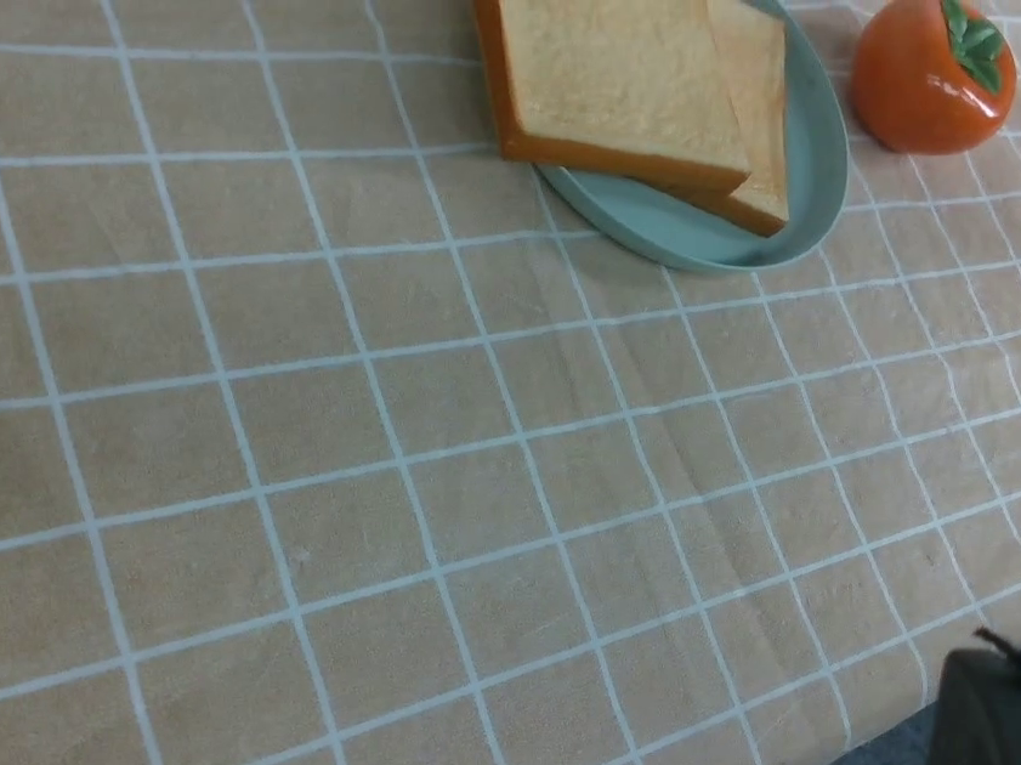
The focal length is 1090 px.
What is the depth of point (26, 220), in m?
0.334
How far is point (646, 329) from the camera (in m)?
0.447
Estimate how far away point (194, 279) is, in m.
0.355
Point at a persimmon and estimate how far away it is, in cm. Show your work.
Location: (932, 86)
Endpoints: (852, 77), (1016, 77)
Size in pixels = 1016 - 852 = 164 px
Actual size: about 8.3 cm
Distance = focal length * actual size / size in pixels = 1090 * 8.3 / 164 = 55.2 cm
